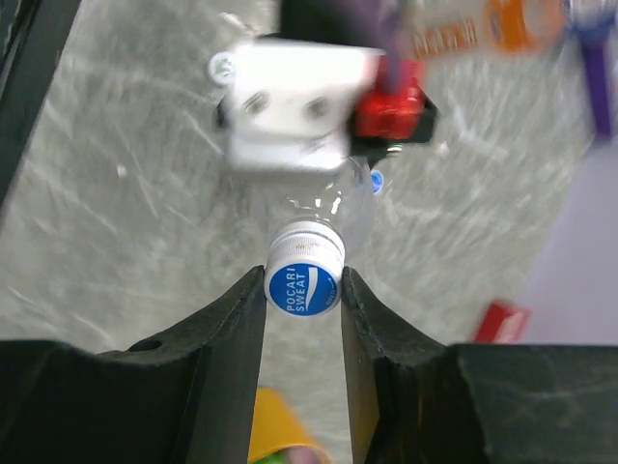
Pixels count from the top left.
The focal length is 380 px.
(1) Of the white cap at (307, 250) and the yellow bin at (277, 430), which is nearer to your fingertips?
(a) the white cap
(b) the yellow bin
Solution: (a)
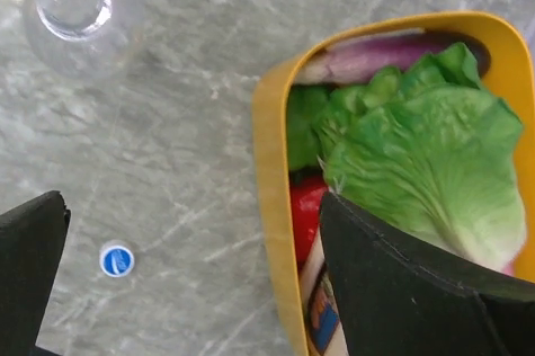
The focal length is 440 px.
(2) Of the blue-and-white bottle cap at (116, 257) and the yellow bin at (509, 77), which is nearer to your fingertips?
(a) the yellow bin
(b) the blue-and-white bottle cap
Solution: (b)
